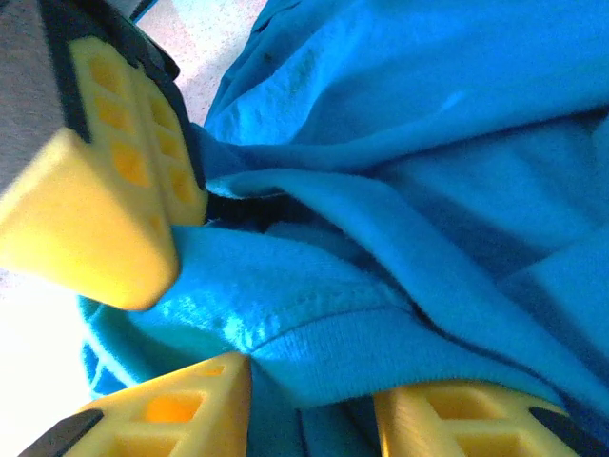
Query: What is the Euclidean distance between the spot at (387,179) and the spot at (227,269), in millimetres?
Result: Roughly 68 mm.
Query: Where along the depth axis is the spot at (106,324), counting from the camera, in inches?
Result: It's 3.6 in away.
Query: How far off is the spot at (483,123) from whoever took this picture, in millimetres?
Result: It's roughly 113 mm from the lens.
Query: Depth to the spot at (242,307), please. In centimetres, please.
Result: About 8.0 cm from the camera.
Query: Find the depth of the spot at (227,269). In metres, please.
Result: Maybe 0.086 m.
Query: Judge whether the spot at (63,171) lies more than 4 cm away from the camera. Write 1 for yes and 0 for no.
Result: 1
